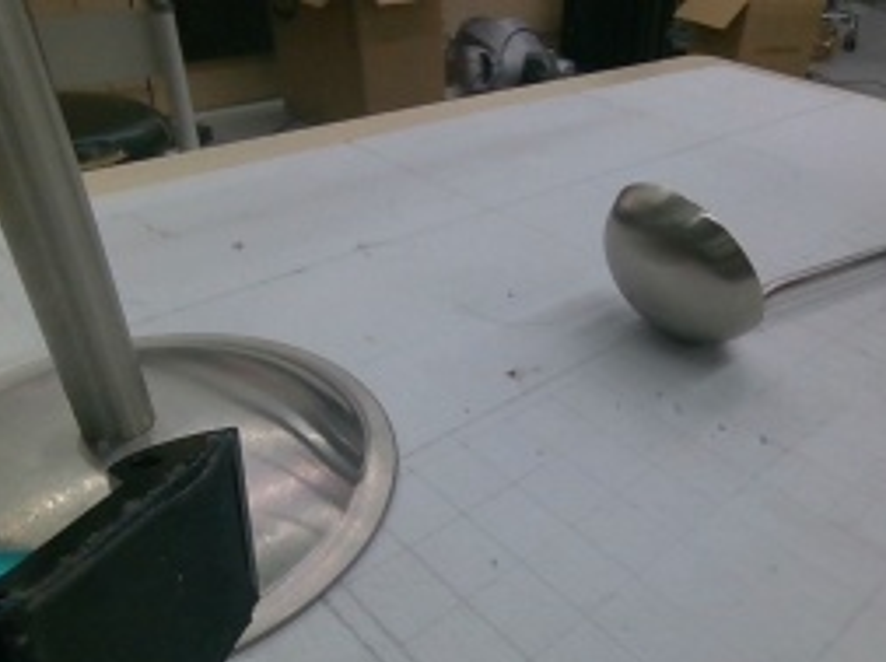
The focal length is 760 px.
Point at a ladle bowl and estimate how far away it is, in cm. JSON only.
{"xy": [684, 264], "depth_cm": 26.6}
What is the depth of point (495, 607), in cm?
19.3
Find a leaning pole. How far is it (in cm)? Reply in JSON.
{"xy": [43, 225], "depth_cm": 17.2}
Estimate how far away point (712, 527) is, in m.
0.223
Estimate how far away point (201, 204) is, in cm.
38.5
